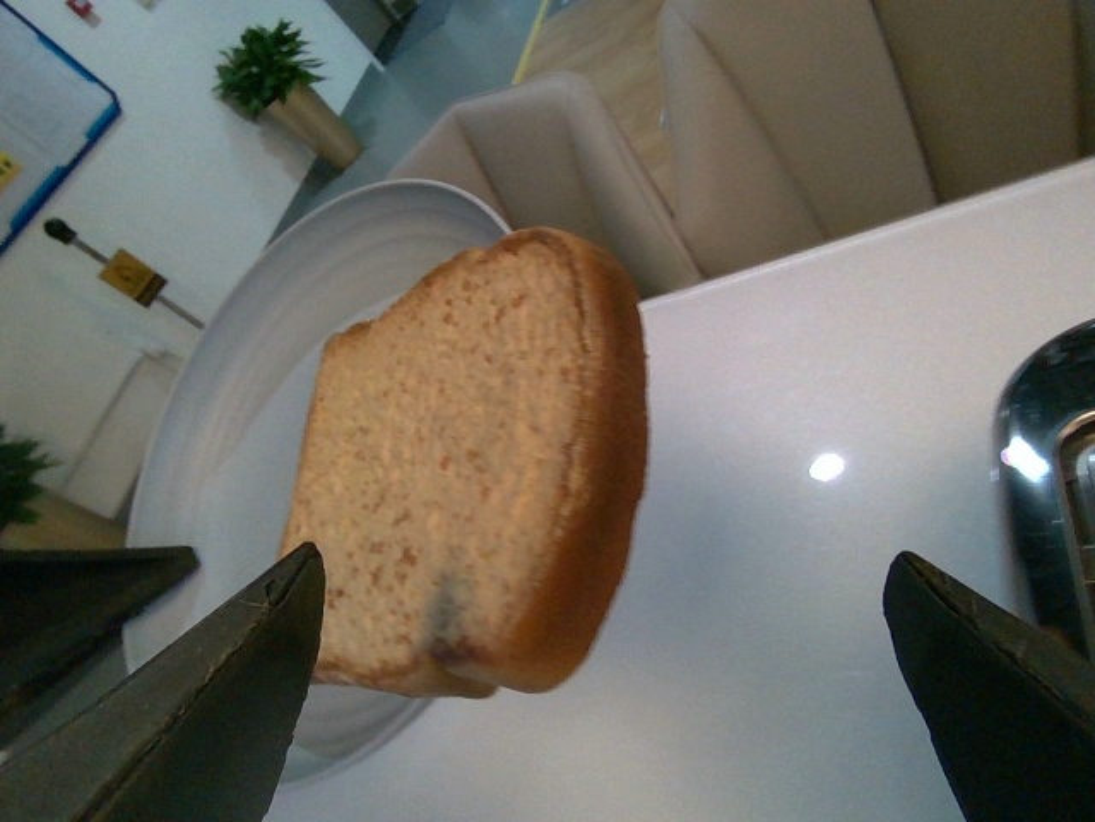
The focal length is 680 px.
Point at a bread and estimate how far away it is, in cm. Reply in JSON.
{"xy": [469, 488], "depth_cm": 14.0}
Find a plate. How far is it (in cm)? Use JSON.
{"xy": [214, 488], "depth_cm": 27.3}
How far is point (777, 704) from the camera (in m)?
0.395
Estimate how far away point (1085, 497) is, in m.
0.195
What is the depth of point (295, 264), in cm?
26.6
